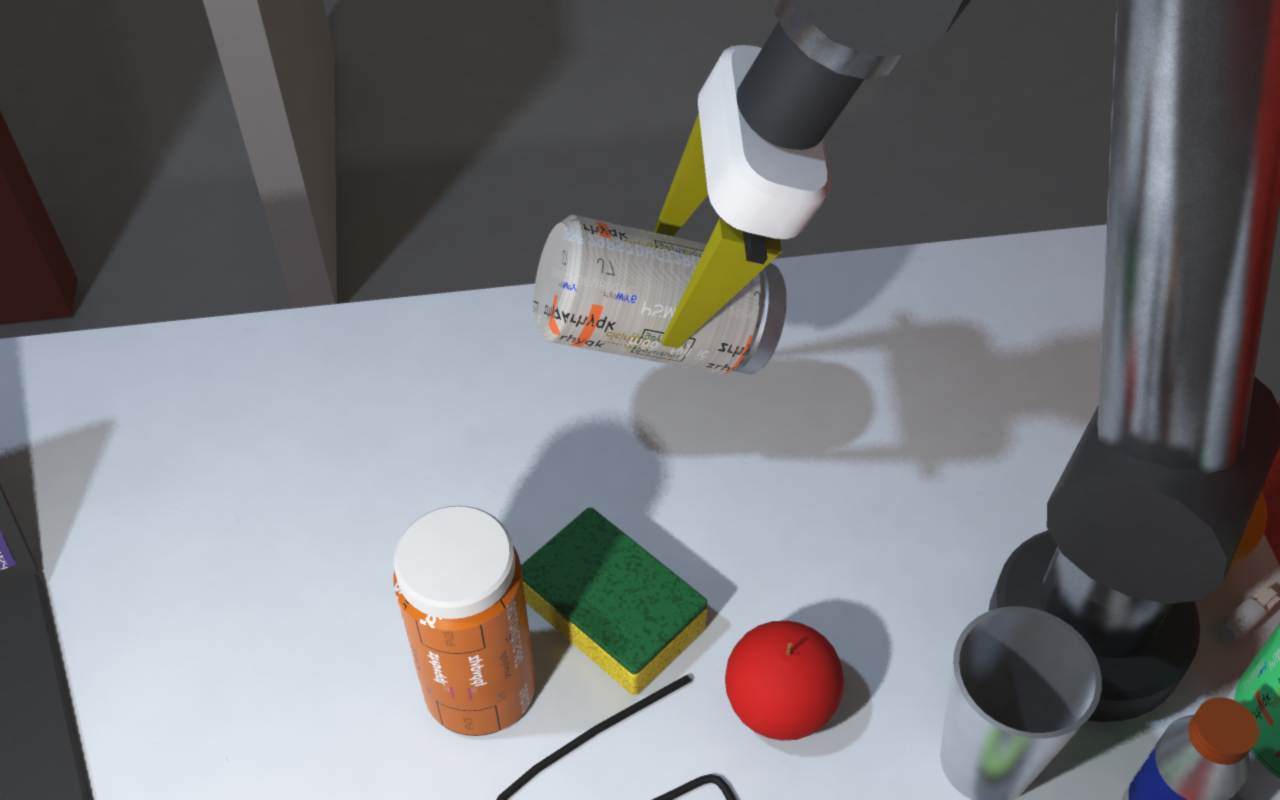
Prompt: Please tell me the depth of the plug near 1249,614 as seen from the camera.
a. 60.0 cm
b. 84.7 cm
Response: b.

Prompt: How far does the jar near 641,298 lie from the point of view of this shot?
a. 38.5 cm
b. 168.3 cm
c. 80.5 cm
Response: c.

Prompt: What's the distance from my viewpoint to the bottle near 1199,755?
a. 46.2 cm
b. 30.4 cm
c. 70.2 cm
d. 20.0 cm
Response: c.

